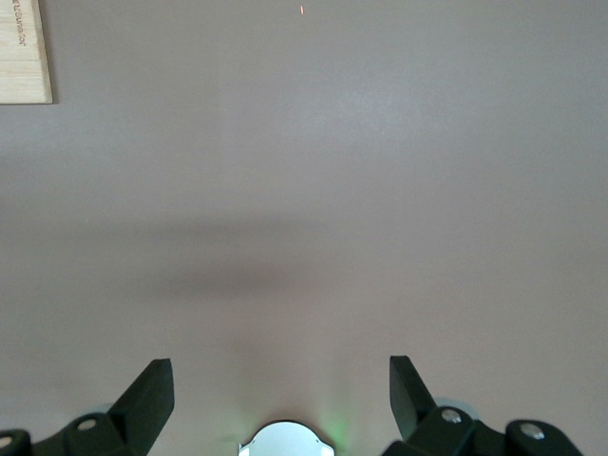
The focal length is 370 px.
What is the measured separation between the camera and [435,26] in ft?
1.883

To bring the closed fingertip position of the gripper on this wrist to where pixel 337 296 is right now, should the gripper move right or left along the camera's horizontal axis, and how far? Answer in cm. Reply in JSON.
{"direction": "right", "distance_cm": 6.8}

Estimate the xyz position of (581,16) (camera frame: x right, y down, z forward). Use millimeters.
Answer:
(428, -331, 568)

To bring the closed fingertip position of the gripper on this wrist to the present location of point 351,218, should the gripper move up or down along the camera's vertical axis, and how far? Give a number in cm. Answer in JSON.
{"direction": "up", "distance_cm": 7.8}

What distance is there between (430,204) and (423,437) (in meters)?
0.574

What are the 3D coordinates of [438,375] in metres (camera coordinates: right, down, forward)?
(0.251, 0.278, 0.695)

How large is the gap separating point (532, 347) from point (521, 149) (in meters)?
0.366

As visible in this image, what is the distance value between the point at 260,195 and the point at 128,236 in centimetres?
24.8

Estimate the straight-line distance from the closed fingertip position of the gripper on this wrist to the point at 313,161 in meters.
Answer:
0.489

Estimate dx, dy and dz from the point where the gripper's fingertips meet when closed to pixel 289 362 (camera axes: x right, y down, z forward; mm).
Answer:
(-22, 192, 531)

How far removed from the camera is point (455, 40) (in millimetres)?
578

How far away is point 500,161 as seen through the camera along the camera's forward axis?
0.614 m

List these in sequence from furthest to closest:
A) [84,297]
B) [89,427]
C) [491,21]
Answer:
[84,297], [491,21], [89,427]

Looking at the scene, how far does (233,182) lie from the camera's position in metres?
0.629

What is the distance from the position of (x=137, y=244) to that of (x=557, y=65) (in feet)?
2.505

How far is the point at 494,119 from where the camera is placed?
1.971ft

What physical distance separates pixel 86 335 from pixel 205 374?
236 millimetres

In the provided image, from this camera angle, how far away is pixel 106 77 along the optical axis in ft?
1.959

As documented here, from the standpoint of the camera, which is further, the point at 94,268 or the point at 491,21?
the point at 94,268

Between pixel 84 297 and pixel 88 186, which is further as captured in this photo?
pixel 84 297

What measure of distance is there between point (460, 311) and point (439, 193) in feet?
0.727

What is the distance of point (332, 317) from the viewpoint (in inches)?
26.58

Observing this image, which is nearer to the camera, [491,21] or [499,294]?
[491,21]

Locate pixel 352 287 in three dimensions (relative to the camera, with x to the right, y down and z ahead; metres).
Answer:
(0.084, 0.104, 0.663)

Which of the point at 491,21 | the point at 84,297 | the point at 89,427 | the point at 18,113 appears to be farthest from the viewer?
the point at 84,297

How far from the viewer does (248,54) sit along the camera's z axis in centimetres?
58.8

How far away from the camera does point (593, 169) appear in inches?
24.17
